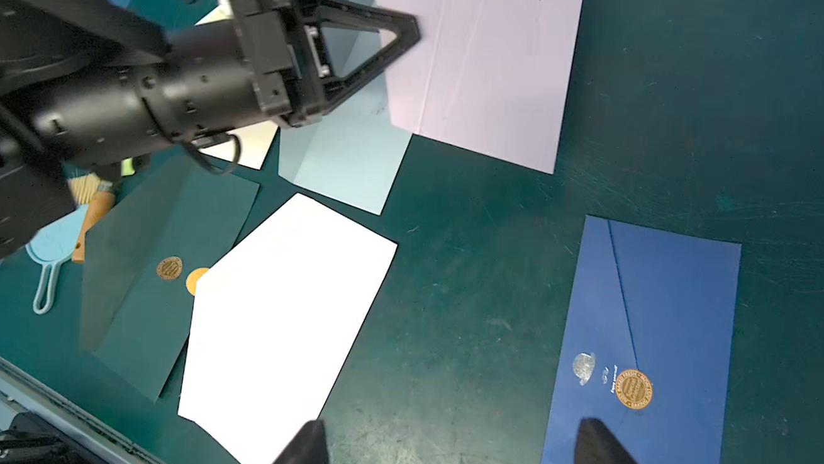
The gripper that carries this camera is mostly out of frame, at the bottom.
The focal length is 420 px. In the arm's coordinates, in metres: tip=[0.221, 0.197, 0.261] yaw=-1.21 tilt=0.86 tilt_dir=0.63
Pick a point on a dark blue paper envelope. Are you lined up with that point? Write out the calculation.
Dark blue paper envelope: at (654, 282)
Spot straight below the gripper: (542, 399)
Offset right in the picture ≈ 0.089 m
Offset up in the picture ≈ 0.078 m
Picture right, in the arm's axes = (cos(yaw), sin(yaw)) = (cos(-1.21), sin(-1.21)) = (0.353, -0.936)
Picture up, in the arm's axes = (-sin(yaw), cos(yaw)) = (0.936, 0.353)
Move = offset right · picture right + offset up · picture up = 0.089 · (0.353, -0.936) + 0.078 · (0.936, 0.353) = (0.104, -0.056) m
Target = tip + move = (0.221, 0.197) + (0.104, -0.056) = (0.325, 0.141) m
Length of the move = √(0.104² + (-0.056)²) = 0.118 m
Lined up (within 0.02 m)? 0.118 ≥ 0.02, so no
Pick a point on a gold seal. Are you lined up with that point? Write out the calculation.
Gold seal: at (633, 387)
Spot straight below the gripper: (542, 399)
Offset right in the picture ≈ 0.066 m
Offset up in the picture ≈ 0.008 m
Picture right, in the arm's axes = (cos(yaw), sin(yaw)) = (cos(-1.21), sin(-1.21)) = (0.353, -0.936)
Picture up, in the arm's axes = (-sin(yaw), cos(yaw)) = (0.936, 0.353)
Move = offset right · picture right + offset up · picture up = 0.066 · (0.353, -0.936) + 0.008 · (0.936, 0.353) = (0.031, -0.059) m
Target = tip + move = (0.221, 0.197) + (0.031, -0.059) = (0.252, 0.138) m
Length of the move = √(0.031² + (-0.059)²) = 0.067 m
Lined up (within 0.02 m)? 0.067 ≥ 0.02, so no
